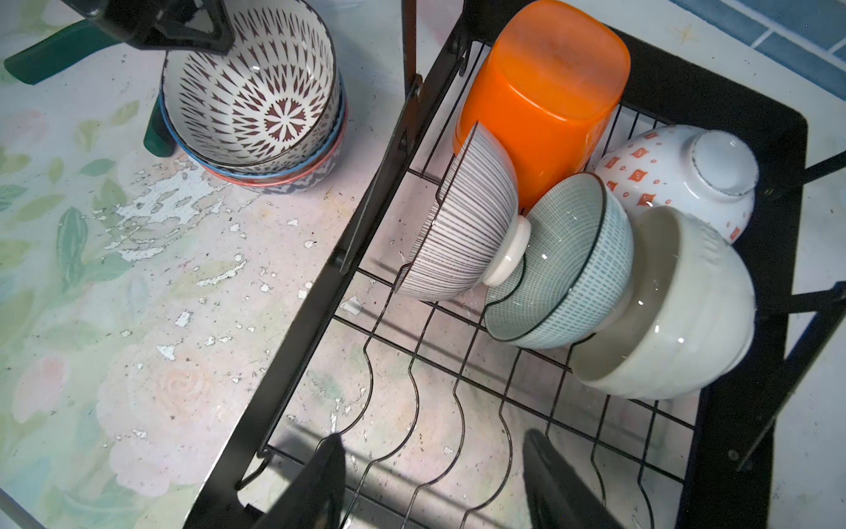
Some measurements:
Which way the cream bowl near (680, 337) moves to reach the dish rack near (444, 392), left or right in the image: left.
Horizontal side of the fingertips where the pale green bowl near (577, 287) appears: right
toward the cream bowl near (680, 337), the camera-relative depth direction for the dish rack near (444, 392): closer
Judged by distance to the camera, the pale green bowl near (577, 287) versus the dish rack near (444, 392) is closer.
Vertical direction in the photo, the dish rack near (444, 392) to the pale green bowl near (577, 287): up.
